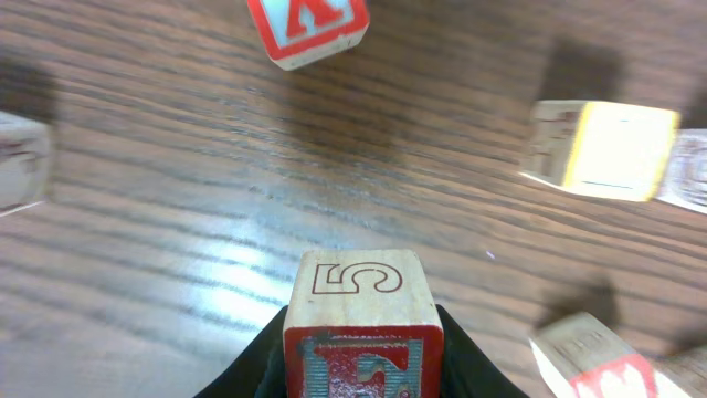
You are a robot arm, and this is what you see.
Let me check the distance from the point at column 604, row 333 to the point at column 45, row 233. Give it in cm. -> 23.1cm
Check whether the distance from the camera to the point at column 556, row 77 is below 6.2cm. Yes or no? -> No
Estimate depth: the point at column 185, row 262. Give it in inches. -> 5.7in
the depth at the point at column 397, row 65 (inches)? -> 5.1in
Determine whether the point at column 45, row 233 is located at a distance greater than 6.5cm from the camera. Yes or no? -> Yes
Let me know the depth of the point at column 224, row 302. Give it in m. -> 0.151m
